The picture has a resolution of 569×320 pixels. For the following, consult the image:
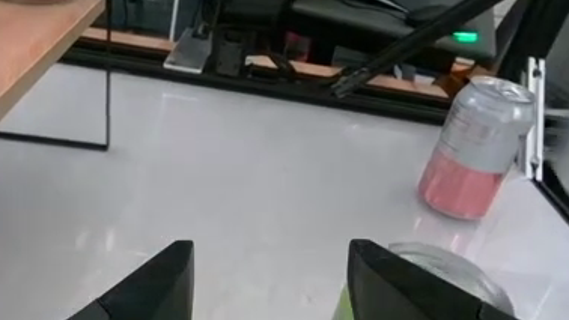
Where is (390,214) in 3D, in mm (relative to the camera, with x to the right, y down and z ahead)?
(95, 50, 459)

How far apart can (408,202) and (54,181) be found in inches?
12.83

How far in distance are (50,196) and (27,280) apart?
3.68 inches

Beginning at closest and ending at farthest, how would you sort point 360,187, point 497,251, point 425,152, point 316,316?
point 316,316
point 497,251
point 360,187
point 425,152

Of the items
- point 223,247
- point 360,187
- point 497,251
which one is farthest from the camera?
point 360,187

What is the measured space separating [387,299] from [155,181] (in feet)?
1.185

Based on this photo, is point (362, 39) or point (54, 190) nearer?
point (54, 190)

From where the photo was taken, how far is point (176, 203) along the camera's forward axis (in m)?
0.401

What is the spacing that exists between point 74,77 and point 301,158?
0.294m

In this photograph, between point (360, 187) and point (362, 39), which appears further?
point (362, 39)

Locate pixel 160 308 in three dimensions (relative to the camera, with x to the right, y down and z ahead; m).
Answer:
(-0.019, 0.022, 0.070)

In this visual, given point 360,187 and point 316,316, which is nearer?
point 316,316

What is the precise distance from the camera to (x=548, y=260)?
44.9 cm

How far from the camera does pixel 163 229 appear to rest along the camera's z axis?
0.369m

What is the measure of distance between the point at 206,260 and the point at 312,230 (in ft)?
0.333

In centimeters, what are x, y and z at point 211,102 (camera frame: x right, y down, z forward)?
(-9.0, -6.9, 58.8)

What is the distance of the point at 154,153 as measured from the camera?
0.460 m

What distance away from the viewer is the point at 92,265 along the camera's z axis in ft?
1.052

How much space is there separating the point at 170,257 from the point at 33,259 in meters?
0.271

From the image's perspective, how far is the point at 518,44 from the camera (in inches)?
24.52

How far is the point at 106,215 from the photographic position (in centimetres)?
36.8

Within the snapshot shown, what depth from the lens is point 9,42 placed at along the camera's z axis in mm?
243

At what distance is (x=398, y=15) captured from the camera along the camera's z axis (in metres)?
0.920
